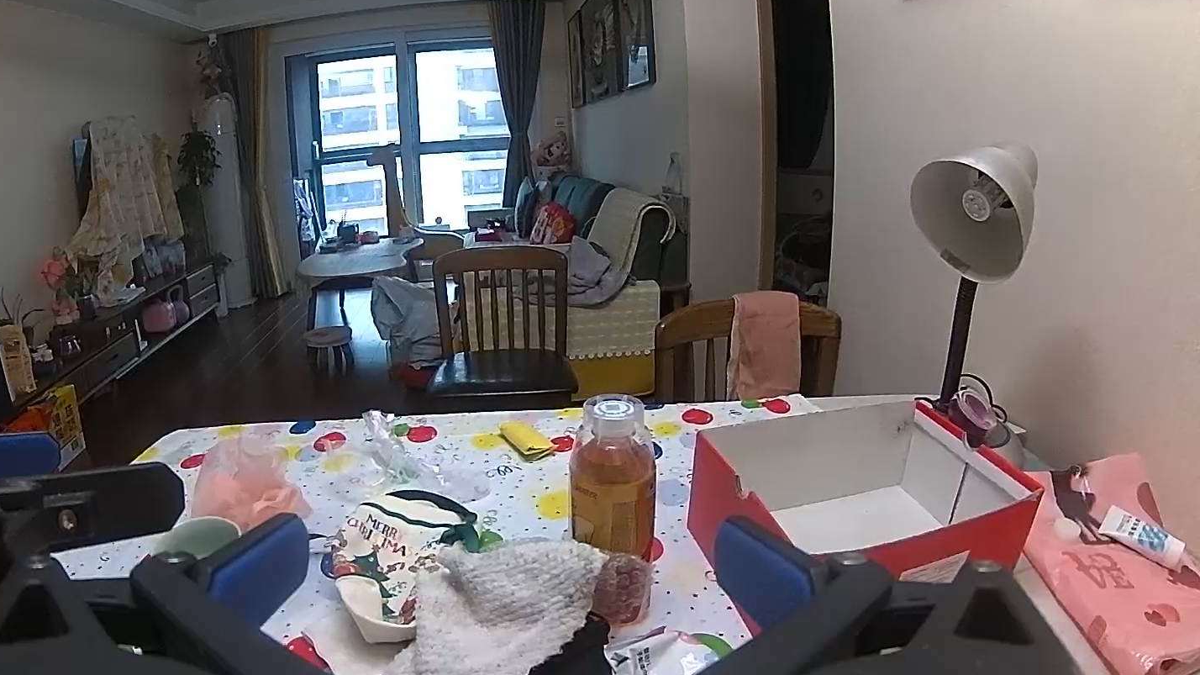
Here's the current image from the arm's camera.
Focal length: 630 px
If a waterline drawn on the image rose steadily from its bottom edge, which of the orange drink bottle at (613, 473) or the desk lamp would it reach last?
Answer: the desk lamp
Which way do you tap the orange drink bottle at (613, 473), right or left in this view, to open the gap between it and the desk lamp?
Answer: left
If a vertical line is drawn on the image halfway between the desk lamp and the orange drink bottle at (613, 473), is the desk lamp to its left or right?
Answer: right
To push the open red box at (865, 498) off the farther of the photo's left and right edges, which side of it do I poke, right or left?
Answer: right
